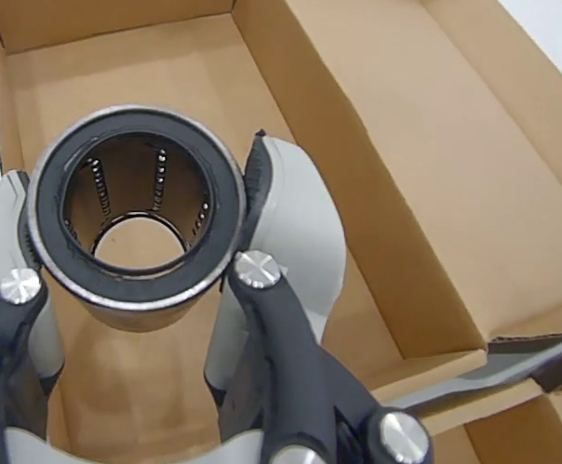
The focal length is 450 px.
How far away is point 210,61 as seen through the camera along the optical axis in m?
0.357

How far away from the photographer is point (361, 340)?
30.6 cm

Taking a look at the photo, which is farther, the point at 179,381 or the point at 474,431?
the point at 474,431

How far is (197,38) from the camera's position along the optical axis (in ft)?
1.192

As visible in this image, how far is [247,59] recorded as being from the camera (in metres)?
0.367

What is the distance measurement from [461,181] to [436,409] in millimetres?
142

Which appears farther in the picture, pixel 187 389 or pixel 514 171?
pixel 514 171

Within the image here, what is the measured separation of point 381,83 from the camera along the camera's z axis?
0.322 metres

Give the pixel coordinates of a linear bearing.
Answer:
(135, 267)

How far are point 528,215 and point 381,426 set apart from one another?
306 mm

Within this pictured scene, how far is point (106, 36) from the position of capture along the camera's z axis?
341 millimetres

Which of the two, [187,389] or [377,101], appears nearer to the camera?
[187,389]

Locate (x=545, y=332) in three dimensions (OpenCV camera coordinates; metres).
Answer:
(0.122, 0.046, 0.249)

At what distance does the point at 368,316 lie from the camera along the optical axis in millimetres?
312

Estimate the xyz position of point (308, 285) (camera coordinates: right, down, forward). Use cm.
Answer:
(0.5, 1.1, 10.4)

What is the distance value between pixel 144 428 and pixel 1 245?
19.5 centimetres

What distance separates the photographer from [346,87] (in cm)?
29.5

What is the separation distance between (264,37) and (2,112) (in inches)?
8.30
